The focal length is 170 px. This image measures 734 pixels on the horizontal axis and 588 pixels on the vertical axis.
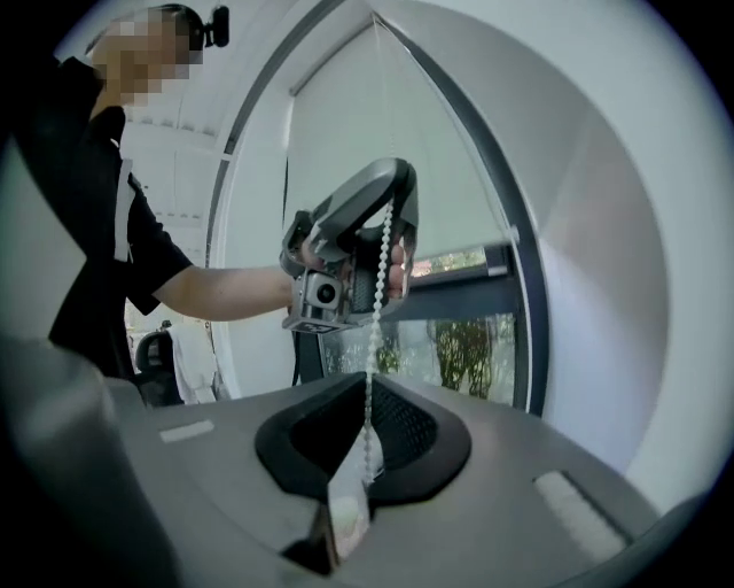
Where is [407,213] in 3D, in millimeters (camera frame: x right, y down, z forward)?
(27, -61, 124)

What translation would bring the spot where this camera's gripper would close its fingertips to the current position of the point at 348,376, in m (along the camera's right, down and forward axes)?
(-0.008, -0.003, -0.009)

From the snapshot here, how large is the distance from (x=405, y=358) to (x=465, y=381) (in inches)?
5.53

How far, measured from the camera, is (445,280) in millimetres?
317

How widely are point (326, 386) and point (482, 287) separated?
0.994ft

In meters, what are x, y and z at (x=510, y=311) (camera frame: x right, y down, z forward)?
(0.241, 0.033, 0.254)

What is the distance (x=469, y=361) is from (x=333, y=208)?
1.142 feet

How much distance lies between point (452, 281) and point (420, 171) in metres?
0.25

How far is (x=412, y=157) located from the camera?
329 mm

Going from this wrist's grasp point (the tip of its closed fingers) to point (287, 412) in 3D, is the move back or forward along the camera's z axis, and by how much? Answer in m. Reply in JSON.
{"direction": "back", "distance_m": 0.049}

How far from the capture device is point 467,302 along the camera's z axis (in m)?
0.30

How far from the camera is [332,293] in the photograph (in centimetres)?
16.5

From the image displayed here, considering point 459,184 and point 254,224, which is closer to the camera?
point 459,184

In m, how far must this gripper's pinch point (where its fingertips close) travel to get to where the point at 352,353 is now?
0.41

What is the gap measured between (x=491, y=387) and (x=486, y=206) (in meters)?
0.34

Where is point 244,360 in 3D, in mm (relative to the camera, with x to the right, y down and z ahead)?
(-435, 229, 490)

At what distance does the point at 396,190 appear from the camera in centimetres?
10.8

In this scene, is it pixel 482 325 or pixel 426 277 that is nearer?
pixel 482 325

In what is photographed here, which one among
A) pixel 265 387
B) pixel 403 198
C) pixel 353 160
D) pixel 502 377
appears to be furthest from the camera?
pixel 265 387

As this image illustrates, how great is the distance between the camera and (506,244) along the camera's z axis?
242 mm

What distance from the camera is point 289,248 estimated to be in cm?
16.7

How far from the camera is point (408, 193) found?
0.11m

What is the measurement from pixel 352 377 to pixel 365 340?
372 millimetres

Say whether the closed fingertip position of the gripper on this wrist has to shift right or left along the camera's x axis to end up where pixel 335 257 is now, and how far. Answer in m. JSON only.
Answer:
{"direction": "left", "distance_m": 0.031}

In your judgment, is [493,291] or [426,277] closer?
[493,291]

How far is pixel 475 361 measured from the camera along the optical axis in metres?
0.30

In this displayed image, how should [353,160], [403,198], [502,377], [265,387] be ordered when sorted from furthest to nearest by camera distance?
[265,387], [353,160], [502,377], [403,198]
